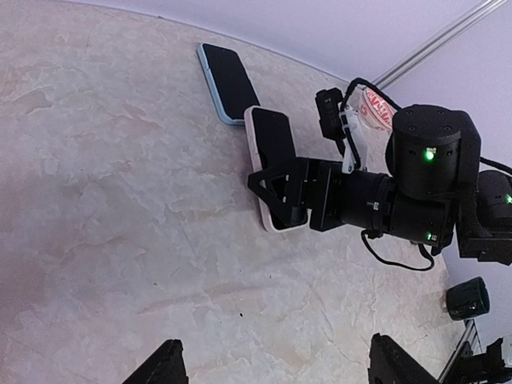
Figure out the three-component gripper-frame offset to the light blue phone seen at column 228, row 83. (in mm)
62 mm left, 67 mm up, 365 mm forward
